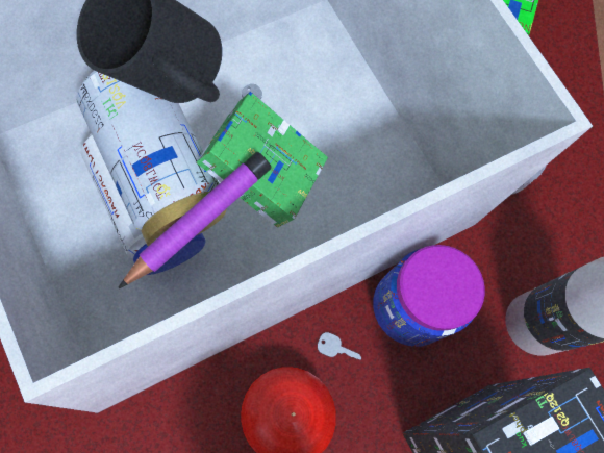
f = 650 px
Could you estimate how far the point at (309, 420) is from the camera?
approx. 520 mm
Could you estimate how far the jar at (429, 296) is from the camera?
approx. 536 mm
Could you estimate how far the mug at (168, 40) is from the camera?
approx. 427 mm
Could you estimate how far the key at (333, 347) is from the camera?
approx. 608 mm
